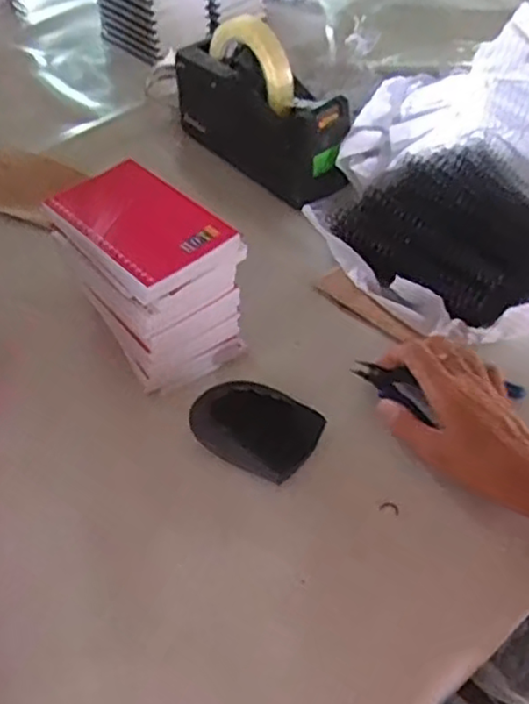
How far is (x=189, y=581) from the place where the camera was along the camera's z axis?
1.348ft

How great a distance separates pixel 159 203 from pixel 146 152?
0.269m

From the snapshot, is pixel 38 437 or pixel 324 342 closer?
pixel 38 437

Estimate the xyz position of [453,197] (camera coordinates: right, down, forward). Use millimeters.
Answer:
(162, -132, 584)

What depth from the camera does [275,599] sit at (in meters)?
0.403

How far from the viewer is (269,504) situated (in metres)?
0.435

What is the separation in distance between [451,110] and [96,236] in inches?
13.53

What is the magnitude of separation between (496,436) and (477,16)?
68.0 cm

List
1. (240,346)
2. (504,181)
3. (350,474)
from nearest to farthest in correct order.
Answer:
(350,474) → (240,346) → (504,181)

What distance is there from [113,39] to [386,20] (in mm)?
351

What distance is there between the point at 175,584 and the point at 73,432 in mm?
150

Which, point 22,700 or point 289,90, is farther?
point 289,90

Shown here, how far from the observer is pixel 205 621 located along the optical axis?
0.395 m

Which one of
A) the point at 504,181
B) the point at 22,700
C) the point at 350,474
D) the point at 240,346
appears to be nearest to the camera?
the point at 22,700

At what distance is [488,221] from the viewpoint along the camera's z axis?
566 millimetres

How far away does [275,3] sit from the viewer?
35.59 inches

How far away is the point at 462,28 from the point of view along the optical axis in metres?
0.883

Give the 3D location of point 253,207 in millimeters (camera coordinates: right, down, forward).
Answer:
(-12, -141, 654)

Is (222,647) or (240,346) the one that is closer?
(222,647)

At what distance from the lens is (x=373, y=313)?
0.548 meters

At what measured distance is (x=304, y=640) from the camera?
39.2 cm

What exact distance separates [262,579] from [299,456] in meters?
0.086

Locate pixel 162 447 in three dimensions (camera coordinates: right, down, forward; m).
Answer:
(-0.075, 0.070, 0.477)
